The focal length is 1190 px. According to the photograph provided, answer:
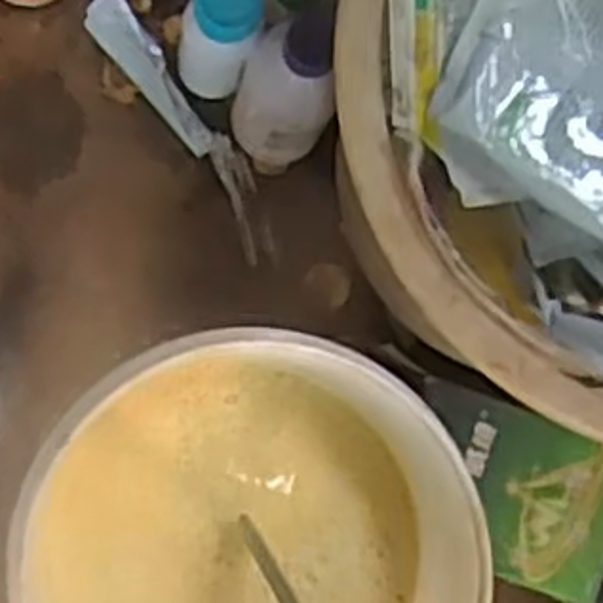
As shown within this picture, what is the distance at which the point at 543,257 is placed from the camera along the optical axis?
2.724ft

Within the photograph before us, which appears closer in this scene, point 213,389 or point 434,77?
point 434,77

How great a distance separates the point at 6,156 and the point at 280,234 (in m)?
0.266

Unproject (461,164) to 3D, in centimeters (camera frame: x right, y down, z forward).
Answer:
(10.2, -8.8, 78.4)

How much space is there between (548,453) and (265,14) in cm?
45.6

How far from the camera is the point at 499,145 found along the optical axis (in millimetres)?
776

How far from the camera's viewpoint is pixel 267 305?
3.697 feet

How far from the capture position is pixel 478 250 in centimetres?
87.1

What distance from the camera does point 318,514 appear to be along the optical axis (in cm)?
88.0

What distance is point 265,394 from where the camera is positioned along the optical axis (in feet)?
2.874

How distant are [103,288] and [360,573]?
0.377m

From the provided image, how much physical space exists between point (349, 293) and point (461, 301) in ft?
1.289

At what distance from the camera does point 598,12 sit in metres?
0.762

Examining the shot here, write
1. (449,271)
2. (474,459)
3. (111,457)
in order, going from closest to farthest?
(449,271), (111,457), (474,459)

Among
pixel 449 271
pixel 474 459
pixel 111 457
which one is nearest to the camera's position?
pixel 449 271

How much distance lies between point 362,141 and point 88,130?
0.419m

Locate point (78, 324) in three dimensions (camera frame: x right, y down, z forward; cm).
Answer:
(-20.6, 2.1, 108.9)

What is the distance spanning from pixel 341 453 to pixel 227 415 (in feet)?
0.307

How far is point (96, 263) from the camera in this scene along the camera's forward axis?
43.12 inches

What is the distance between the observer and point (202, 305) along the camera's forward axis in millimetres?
1120

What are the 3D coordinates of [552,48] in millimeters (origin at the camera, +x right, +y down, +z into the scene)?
(158, -160, 776)

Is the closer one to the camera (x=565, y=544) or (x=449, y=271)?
(x=449, y=271)

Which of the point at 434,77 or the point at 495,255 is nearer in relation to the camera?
the point at 434,77
